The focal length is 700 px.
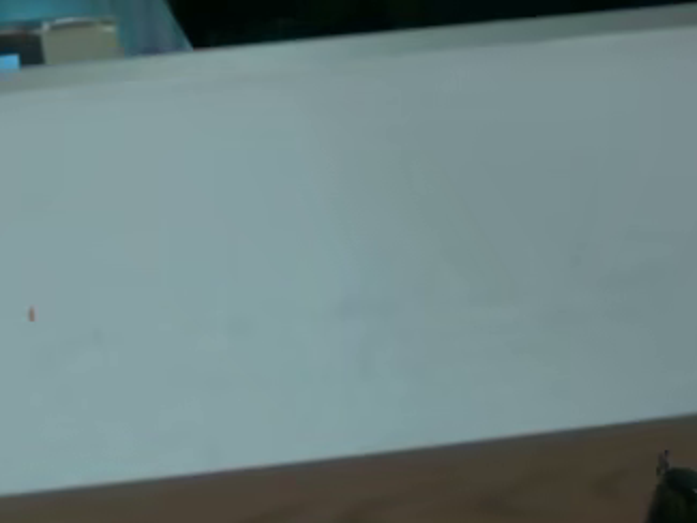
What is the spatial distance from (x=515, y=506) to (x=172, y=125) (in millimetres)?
412

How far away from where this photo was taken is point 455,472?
2.008 ft

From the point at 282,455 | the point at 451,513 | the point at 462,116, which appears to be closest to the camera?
the point at 451,513

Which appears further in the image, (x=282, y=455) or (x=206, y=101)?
(x=282, y=455)

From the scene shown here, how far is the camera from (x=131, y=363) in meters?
0.604

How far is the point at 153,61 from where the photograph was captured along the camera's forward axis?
567 mm

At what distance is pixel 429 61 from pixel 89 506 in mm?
479

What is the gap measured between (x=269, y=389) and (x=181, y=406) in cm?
8.1

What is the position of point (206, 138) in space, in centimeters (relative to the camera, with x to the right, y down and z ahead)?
(-11.8, -10.2, 57.1)

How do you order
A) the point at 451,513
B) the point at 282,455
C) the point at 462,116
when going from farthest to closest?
1. the point at 282,455
2. the point at 462,116
3. the point at 451,513

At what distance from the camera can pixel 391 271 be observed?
61.5 centimetres

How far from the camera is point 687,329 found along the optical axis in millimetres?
661

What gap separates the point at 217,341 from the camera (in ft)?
1.999

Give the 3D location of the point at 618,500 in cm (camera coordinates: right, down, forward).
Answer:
(21.0, 18.7, 55.6)

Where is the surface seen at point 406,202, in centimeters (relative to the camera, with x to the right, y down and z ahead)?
(4.8, -5.0, 60.3)

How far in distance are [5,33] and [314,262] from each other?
33.2cm

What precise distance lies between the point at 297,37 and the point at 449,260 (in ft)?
0.777

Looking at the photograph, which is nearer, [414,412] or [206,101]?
[206,101]

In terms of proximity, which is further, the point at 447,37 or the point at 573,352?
the point at 573,352

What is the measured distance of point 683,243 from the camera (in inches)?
25.25

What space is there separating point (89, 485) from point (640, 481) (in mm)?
479

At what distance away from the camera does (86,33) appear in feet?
1.927

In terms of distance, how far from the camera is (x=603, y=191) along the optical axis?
2.042 feet
